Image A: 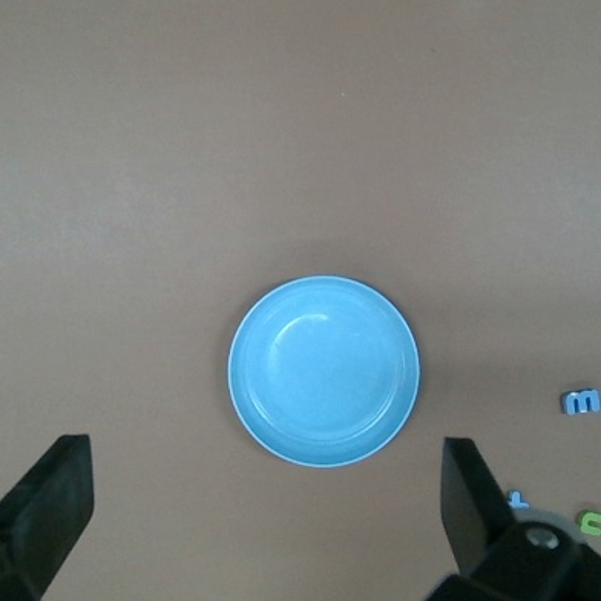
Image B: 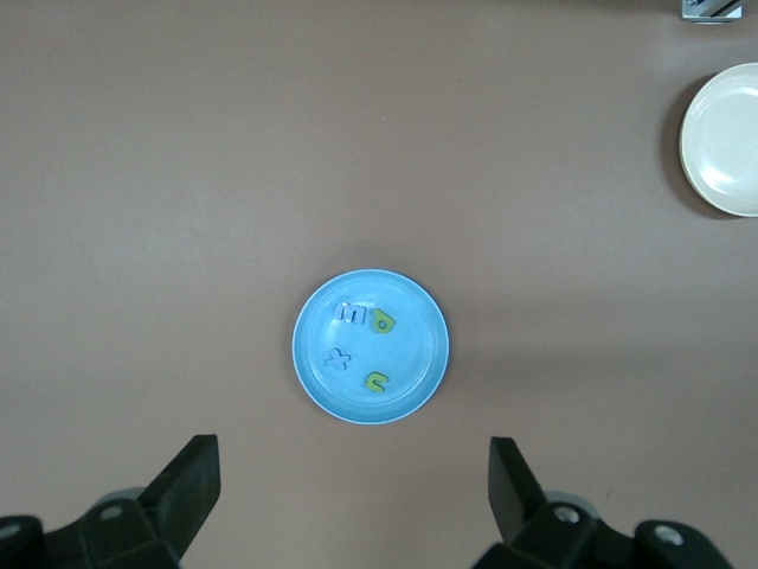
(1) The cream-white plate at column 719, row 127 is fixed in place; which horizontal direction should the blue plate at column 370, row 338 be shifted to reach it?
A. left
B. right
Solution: B.
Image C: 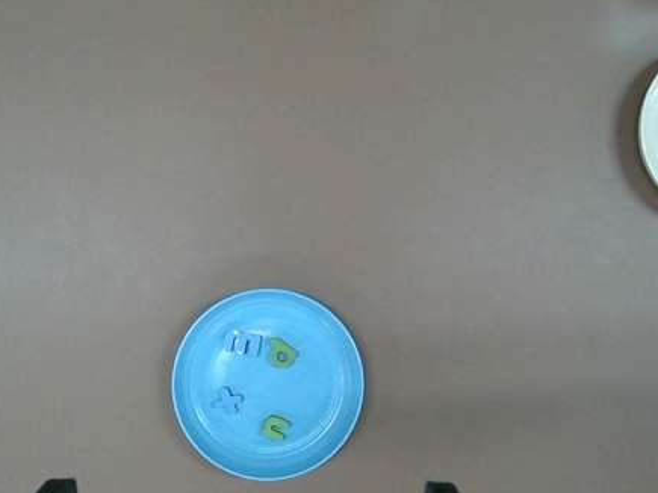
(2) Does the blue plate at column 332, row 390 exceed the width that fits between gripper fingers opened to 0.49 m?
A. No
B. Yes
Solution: A.
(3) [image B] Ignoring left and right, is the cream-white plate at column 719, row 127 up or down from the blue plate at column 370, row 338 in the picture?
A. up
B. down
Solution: A.
